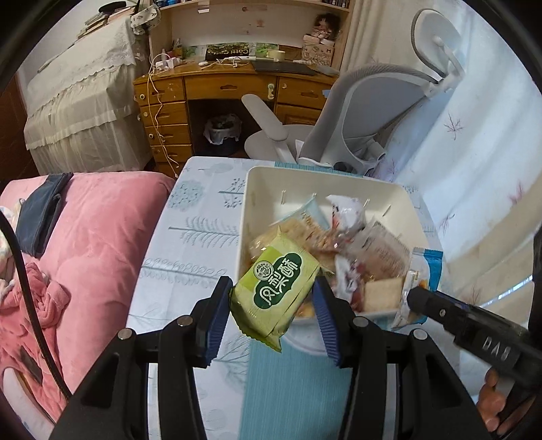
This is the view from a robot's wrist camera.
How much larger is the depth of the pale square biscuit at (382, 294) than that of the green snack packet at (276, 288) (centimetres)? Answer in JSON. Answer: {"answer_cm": 15.7}
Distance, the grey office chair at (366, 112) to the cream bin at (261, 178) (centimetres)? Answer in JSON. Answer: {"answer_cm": 35.7}
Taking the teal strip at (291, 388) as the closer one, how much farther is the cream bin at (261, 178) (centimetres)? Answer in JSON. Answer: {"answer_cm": 12.7}
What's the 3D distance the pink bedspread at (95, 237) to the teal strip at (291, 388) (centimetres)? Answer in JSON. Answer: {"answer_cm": 64.4}
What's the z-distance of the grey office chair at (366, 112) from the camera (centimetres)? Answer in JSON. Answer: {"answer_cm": 44.5}
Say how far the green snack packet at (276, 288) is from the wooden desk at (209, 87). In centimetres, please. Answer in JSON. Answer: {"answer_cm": 112.5}
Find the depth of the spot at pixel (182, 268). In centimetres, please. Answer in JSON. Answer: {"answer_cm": 32.7}
